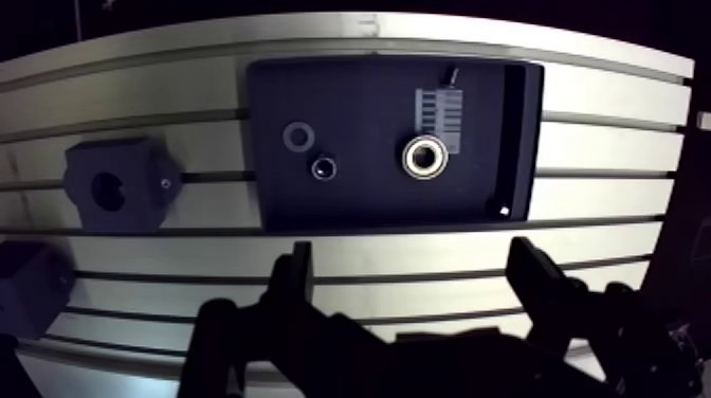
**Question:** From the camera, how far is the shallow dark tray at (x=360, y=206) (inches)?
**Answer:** ~12.6 in

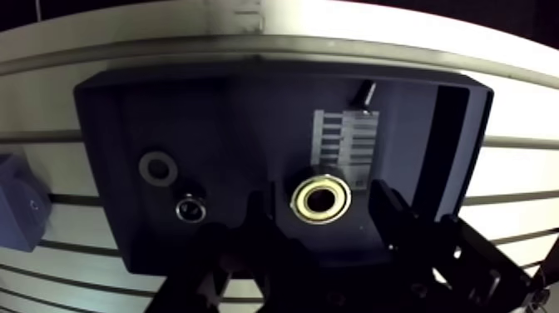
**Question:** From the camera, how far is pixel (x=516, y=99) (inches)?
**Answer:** ~6.5 in

